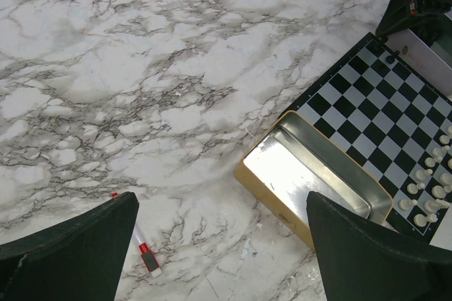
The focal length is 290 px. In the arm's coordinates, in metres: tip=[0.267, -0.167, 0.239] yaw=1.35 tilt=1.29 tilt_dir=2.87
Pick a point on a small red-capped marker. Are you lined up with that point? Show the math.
Small red-capped marker: pixel (144, 247)
Where the gripper would land, going straight down: (191, 249)
Gap right in the image ≈ -0.056 m
Gap up in the image ≈ 0.000 m
Image right, in the arm's axes = (cos(yaw), sin(yaw)) = (cos(1.35), sin(1.35)) = (0.219, 0.976)
Image up, in the arm's axes = (-sin(yaw), cos(yaw)) = (-0.976, 0.219)
Move = gap right * image right + gap up * image up = -0.056 * (0.219, 0.976) + 0.000 * (-0.976, 0.219) = (-0.012, -0.055) m
New position = tip + move = (0.267, -0.167) + (-0.012, -0.055) = (0.255, -0.222) m
Length of the move = sqrt((-0.012)^2 + (-0.055)^2) = 0.056 m
Lined up (within 0.02 m)? 0.056 >= 0.02, so no
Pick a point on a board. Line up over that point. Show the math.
Board: pixel (388, 112)
Where the gripper would land, going straight down: (191, 249)
Gap right in the image ≈ 0.312 m
Gap up in the image ≈ 0.224 m
Image right, in the arm's axes = (cos(yaw), sin(yaw)) = (cos(1.35), sin(1.35)) = (0.219, 0.976)
Image up, in the arm's axes = (-sin(yaw), cos(yaw)) = (-0.976, 0.219)
Move = gap right * image right + gap up * image up = 0.312 * (0.219, 0.976) + 0.224 * (-0.976, 0.219) = (-0.150, 0.354) m
New position = tip + move = (0.267, -0.167) + (-0.150, 0.354) = (0.117, 0.187) m
Length of the move = sqrt((-0.150)^2 + 0.354^2) = 0.384 m
Lined up before the move (within 0.02 m)? 0.384 >= 0.02, so no
